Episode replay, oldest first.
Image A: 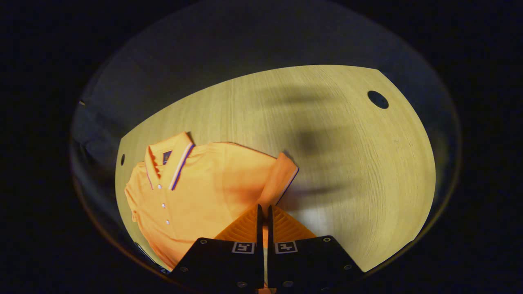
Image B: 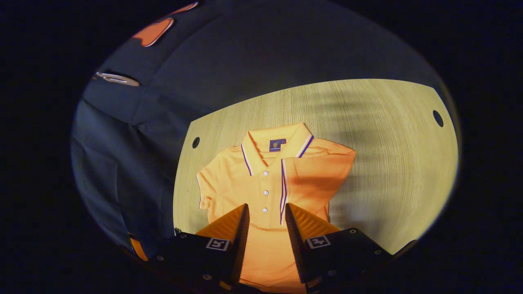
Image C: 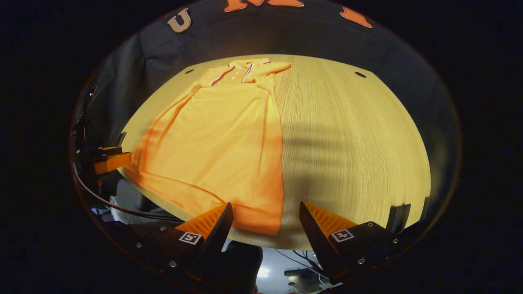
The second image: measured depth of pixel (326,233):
7.4 cm
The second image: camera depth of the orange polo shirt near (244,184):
27.9 cm
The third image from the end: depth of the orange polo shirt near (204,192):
17.2 cm
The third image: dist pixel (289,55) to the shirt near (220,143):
60.4 cm
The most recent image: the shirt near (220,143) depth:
20.3 cm
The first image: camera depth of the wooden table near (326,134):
16.9 cm
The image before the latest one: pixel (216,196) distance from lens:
31.3 cm
